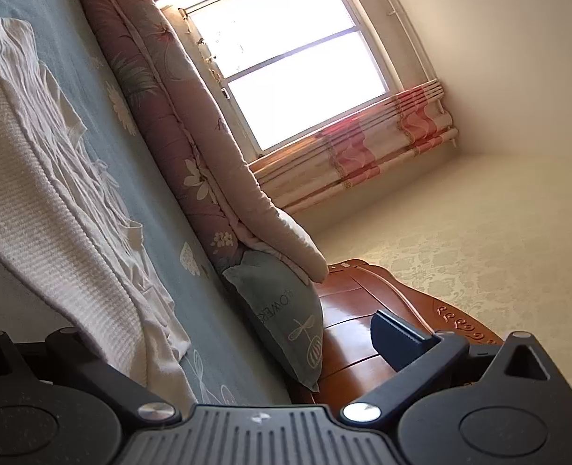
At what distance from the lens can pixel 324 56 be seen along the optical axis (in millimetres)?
2627

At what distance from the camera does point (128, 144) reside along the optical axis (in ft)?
2.176

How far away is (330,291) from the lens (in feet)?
5.122

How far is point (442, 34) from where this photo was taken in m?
2.252

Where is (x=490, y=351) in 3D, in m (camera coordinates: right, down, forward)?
(0.060, 0.034, 0.085)

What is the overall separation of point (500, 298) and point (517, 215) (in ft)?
2.266

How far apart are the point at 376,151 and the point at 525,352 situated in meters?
2.758

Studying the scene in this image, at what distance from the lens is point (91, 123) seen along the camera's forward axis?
48.3cm

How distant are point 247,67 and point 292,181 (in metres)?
0.967

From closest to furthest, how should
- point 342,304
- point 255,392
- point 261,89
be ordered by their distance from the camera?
point 255,392, point 342,304, point 261,89

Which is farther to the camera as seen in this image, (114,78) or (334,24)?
(334,24)

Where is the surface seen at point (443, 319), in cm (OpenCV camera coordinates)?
(57.2, 31.2, 115.0)

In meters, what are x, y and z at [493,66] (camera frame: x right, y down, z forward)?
(1.483, -1.144, 1.939)

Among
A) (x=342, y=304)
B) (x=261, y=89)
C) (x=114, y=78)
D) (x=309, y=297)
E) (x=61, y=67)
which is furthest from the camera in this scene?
(x=261, y=89)

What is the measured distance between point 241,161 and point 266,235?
231 mm

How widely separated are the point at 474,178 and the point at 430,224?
654 mm

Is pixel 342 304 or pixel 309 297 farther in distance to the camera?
pixel 342 304

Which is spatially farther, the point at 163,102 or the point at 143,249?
the point at 163,102

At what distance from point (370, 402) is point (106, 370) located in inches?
2.30

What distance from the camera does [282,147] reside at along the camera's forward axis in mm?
2495

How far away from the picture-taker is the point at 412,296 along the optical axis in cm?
136.1

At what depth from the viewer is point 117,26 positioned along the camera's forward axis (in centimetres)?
79.9

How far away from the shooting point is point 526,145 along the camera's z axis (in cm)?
202.6
